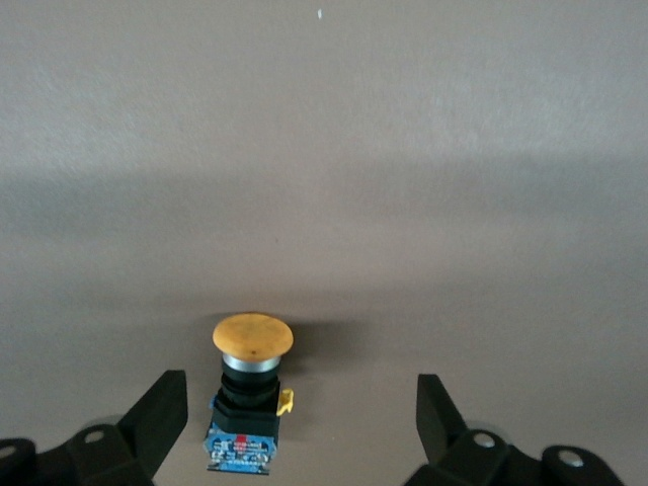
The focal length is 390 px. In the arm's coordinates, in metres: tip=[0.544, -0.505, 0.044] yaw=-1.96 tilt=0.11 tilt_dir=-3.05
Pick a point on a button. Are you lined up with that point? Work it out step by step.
Button: pixel (250, 390)
Spot straight below the gripper: (303, 343)
Gap right in the picture ≈ -0.026 m
Gap up in the picture ≈ -0.012 m
Picture right, in the arm's axes = (cos(yaw), sin(yaw)) = (cos(-1.96), sin(-1.96)) = (-0.379, -0.925)
Picture up, in the arm's axes = (-sin(yaw), cos(yaw)) = (0.925, -0.379)
Move = gap right × picture right + gap up × picture up = -0.026 × (-0.379, -0.925) + (-0.012) × (0.925, -0.379) = (-0.001, 0.029) m
New position = tip + move = (0.544, -0.505) + (-0.001, 0.029) = (0.543, -0.476) m
Distance to move = √((-0.001)² + 0.029²) = 0.029 m
Lined up (within 0.02 m)? 0.029 ≥ 0.02, so no
